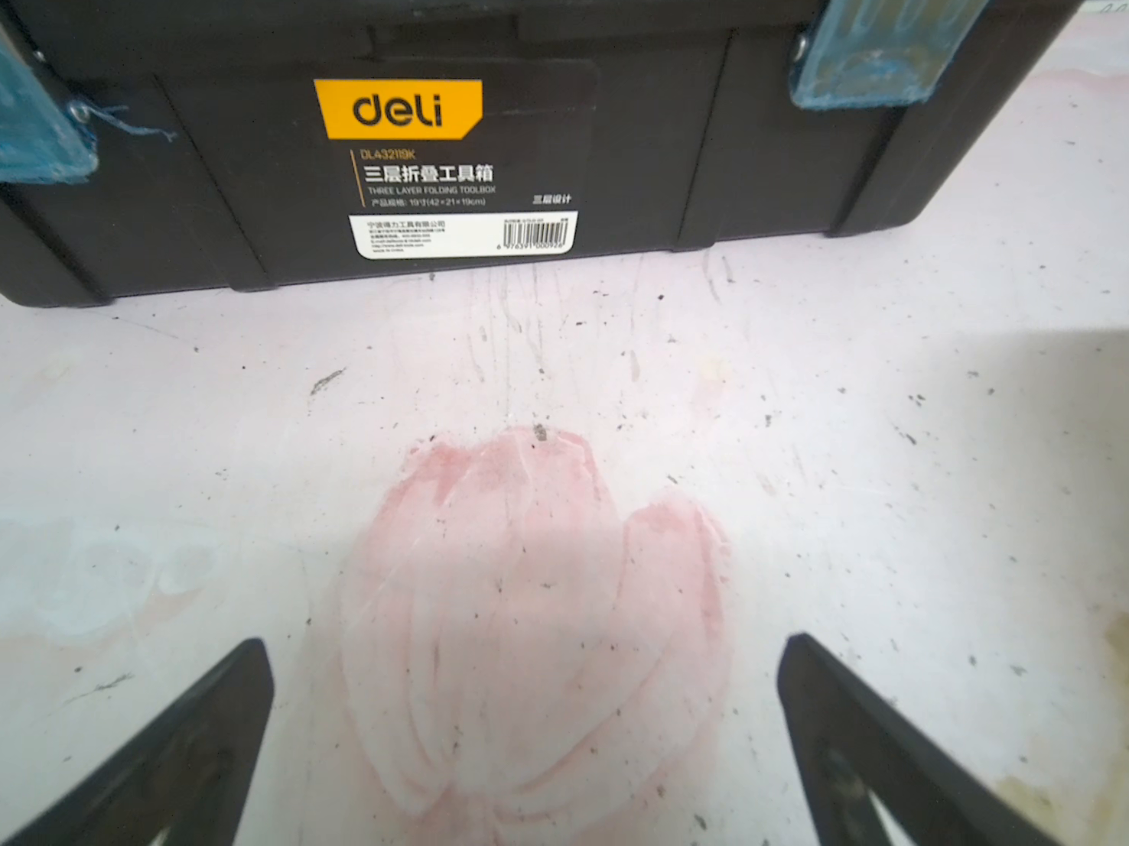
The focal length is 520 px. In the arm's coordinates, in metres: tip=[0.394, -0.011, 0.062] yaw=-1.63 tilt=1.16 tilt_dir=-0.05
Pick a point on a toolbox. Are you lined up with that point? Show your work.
Toolbox: pixel (438, 49)
Where the gripper would land if it went straight down: (536, 712)
Offset right in the picture ~ -0.022 m
Offset up in the picture ~ 0.137 m
Picture right, in the arm's axes = (cos(yaw), sin(yaw)) = (cos(-1.63), sin(-1.63)) = (-0.059, -0.998)
Picture up, in the arm's axes = (-sin(yaw), cos(yaw)) = (0.998, -0.059)
Move = offset right * picture right + offset up * picture up = -0.022 * (-0.059, -0.998) + 0.137 * (0.998, -0.059) = (0.138, 0.014) m
New position = tip + move = (0.394, -0.011) + (0.138, 0.014) = (0.532, 0.003) m
Distance to move = sqrt(0.138**2 + 0.014**2) = 0.139 m
Lined up (within 0.02 m)? 0.139 >= 0.02, so no
